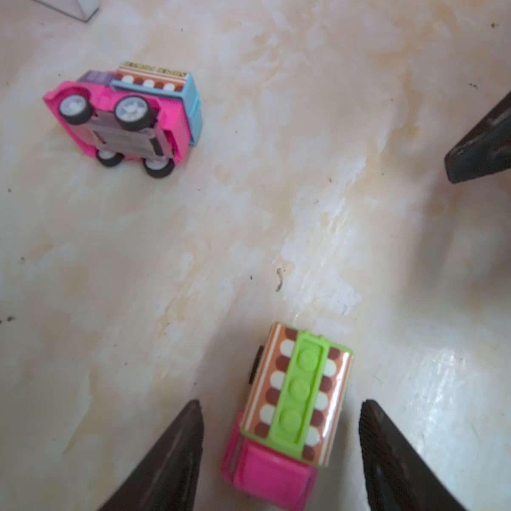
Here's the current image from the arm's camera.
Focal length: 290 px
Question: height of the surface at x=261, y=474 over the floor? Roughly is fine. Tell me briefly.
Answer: It's 24mm up.

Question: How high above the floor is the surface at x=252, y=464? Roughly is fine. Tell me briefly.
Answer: Its height is 24mm.

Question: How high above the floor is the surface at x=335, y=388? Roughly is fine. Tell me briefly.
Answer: Its height is 27mm.

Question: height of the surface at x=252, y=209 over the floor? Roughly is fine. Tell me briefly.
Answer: Its height is 0mm.

